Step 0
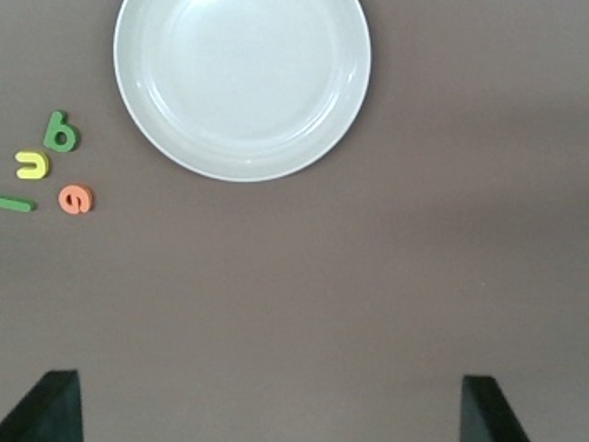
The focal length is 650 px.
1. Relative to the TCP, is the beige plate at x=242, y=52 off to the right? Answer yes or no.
no
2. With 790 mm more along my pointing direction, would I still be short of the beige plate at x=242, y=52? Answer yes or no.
no
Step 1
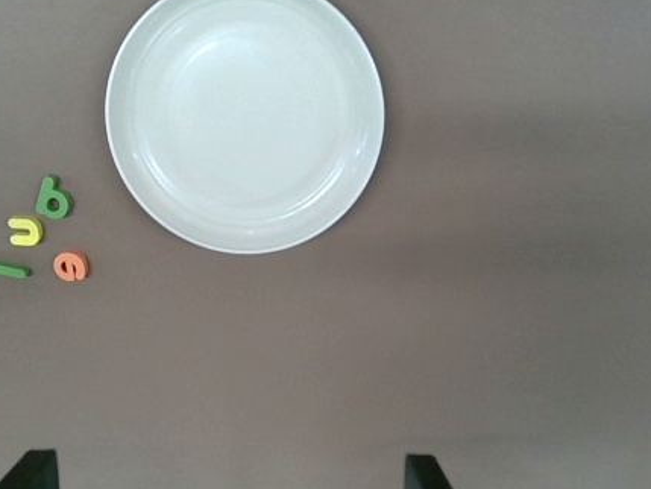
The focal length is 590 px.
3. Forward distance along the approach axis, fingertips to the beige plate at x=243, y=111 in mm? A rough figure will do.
288 mm ahead.
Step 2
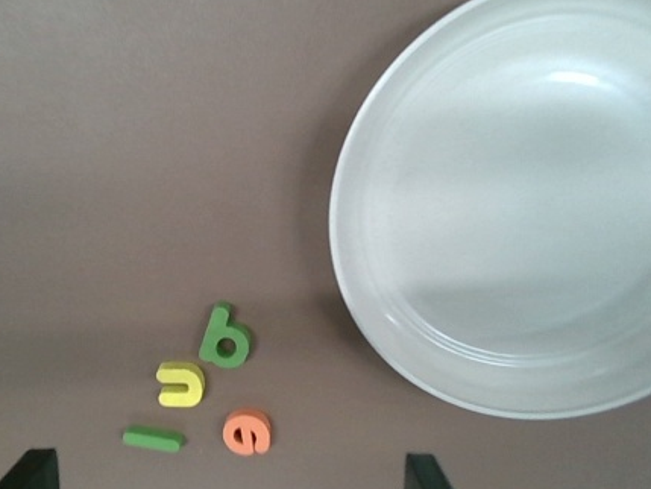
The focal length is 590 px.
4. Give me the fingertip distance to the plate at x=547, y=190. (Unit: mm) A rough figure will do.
Distance is 191 mm.
